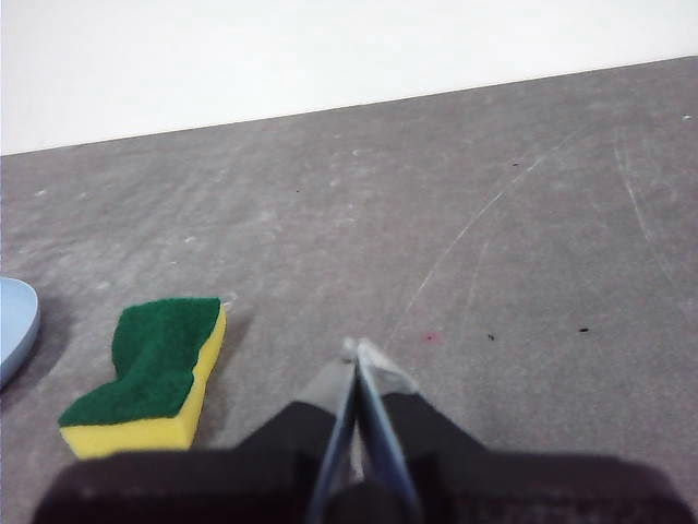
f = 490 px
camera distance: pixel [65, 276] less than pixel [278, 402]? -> no
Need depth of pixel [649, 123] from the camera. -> Depth: 51.5 cm.
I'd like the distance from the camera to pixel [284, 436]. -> Approximately 8.3 cm.
